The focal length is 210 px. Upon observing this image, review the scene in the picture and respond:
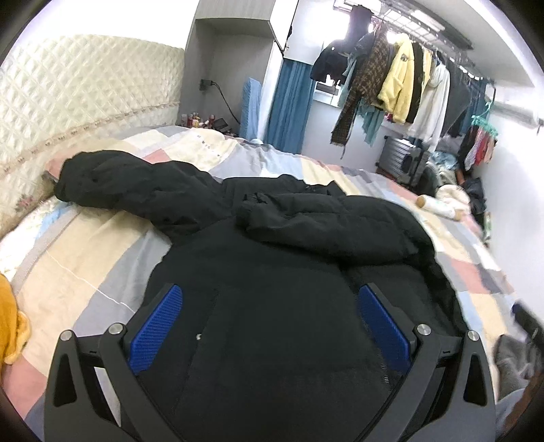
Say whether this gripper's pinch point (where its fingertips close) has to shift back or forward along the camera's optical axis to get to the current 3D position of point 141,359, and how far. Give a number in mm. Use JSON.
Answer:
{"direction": "back", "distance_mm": 71}

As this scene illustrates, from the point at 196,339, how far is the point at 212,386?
0.183ft

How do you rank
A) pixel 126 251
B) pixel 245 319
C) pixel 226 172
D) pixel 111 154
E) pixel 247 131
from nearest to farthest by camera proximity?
pixel 245 319
pixel 126 251
pixel 111 154
pixel 226 172
pixel 247 131

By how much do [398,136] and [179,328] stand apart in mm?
2595

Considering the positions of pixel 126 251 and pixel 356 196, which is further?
pixel 356 196

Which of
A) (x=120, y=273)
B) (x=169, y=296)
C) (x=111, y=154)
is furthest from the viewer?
(x=111, y=154)

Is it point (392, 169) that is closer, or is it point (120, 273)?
point (120, 273)

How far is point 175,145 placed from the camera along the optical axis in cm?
59.4

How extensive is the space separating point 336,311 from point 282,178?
0.399m

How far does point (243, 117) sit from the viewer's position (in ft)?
3.347

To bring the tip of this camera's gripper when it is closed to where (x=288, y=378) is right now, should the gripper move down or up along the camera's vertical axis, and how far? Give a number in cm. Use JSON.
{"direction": "down", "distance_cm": 11.1}

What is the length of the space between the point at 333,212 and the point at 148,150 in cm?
52.3

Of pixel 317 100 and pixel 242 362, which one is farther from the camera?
pixel 317 100

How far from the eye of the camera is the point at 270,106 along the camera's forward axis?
1.765 m

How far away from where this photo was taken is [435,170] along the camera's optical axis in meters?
1.573

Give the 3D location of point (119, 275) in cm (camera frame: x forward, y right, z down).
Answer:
(24.3, -22.0, 7.5)

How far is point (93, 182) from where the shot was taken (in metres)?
0.279

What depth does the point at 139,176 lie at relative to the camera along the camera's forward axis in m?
0.318

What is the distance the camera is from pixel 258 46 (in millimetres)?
1039

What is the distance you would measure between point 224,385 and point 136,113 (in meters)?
0.952

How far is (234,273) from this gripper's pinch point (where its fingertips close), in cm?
15.0

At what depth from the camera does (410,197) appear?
2.947ft

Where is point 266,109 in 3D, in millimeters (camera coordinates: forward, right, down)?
(1616, -23, -985)

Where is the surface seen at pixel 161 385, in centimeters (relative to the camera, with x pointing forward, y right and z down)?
(12.5, -9.6, 14.4)

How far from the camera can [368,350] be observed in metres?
0.190

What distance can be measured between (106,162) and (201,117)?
1252 mm

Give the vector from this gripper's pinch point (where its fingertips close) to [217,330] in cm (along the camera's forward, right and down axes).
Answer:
(6.8, -5.5, 7.9)
